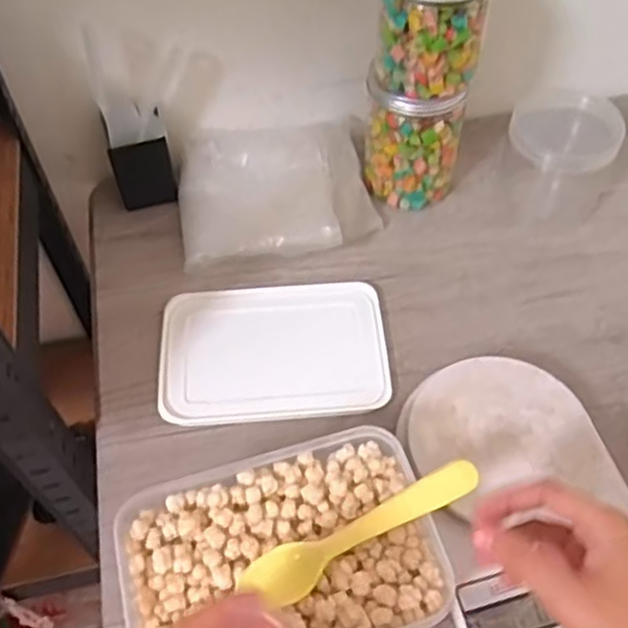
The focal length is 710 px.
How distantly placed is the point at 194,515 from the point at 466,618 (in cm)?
18.8

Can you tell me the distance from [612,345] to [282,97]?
0.389 m

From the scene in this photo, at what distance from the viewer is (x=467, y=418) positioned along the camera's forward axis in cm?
51.9

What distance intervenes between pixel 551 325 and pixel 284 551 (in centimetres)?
33.2

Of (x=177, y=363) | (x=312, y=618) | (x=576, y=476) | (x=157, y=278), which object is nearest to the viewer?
(x=312, y=618)

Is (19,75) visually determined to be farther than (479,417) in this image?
Yes

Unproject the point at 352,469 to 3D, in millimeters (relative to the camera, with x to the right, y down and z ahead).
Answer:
(25, 100, 453)

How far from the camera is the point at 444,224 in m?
0.688

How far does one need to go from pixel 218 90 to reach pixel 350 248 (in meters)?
0.205

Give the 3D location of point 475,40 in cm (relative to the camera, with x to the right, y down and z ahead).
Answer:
(12.7, -21.5, 55.5)

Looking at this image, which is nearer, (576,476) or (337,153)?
(576,476)

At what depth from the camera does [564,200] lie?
701mm

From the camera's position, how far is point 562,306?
626 millimetres

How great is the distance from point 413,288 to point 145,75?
31.8 cm

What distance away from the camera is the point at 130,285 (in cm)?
64.2

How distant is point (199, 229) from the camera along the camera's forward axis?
0.657 meters

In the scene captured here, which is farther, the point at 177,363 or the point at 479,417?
the point at 177,363

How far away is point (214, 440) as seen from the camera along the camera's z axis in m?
0.555

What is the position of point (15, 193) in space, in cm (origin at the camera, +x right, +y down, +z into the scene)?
(-24.8, -10.0, 58.7)

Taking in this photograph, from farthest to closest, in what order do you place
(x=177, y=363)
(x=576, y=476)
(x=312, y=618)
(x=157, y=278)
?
(x=157, y=278) → (x=177, y=363) → (x=576, y=476) → (x=312, y=618)

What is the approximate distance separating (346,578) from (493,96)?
58.7 cm

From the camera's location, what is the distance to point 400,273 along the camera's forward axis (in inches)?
25.46

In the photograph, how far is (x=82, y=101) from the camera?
2.237 feet
